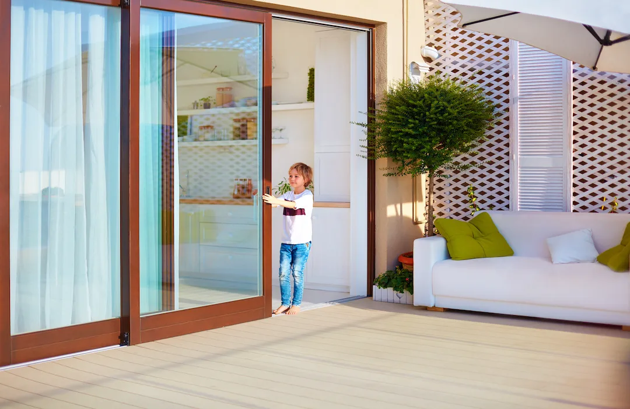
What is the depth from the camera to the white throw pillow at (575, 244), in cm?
466.8
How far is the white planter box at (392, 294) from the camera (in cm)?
532.8
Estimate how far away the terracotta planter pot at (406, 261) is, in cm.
530.5
